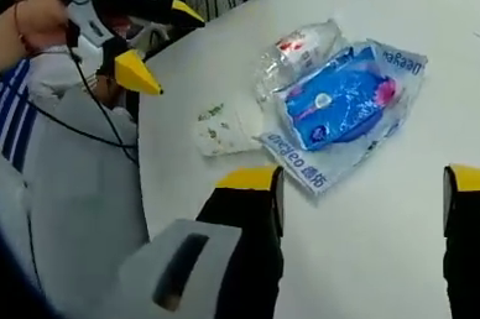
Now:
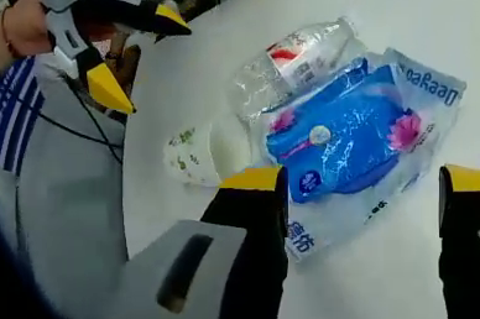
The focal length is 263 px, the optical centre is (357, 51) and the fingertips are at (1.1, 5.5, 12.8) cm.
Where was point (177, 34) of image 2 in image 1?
[192, 27]
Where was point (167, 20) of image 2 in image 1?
[183, 13]
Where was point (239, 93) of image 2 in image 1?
[255, 78]
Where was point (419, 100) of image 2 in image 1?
[393, 71]
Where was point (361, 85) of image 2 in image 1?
[351, 63]
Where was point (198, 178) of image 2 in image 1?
[227, 144]
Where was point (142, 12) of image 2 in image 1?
[159, 6]
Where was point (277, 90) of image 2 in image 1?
[284, 75]
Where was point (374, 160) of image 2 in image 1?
[363, 115]
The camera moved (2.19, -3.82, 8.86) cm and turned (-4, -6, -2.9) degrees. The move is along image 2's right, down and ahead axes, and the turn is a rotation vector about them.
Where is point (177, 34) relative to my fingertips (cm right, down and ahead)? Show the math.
Match in image 1: (192, 27)
Lens distortion: too large to triangulate
Estimated depth ≈ 23.1 cm
Right of the camera ≈ -19.2 cm
Down from the camera ≈ -1.8 cm
From the fingertips = (right, down, depth) - fingertips = (-19.2, -1.8, 23.1) - (1.1, 5.5, 12.8) = (-20.3, -7.3, 10.3) cm
Is that point where the fingertips would close? no
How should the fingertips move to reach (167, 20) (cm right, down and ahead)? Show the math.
Match in image 1: (183, 13)
Lens distortion: too large to triangulate
Estimated depth ≈ 22.0 cm
Right of the camera ≈ -19.9 cm
Down from the camera ≈ -3.2 cm
From the fingertips = (right, down, depth) - fingertips = (-19.9, -3.2, 22.0) - (1.1, 5.5, 12.8) = (-21.0, -8.7, 9.2) cm
Is that point where the fingertips would close? no
